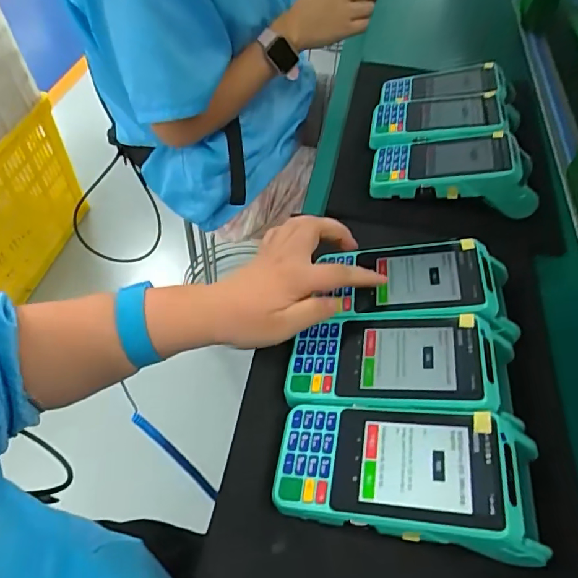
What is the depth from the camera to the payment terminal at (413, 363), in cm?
35.2
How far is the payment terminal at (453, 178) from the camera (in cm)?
49.8
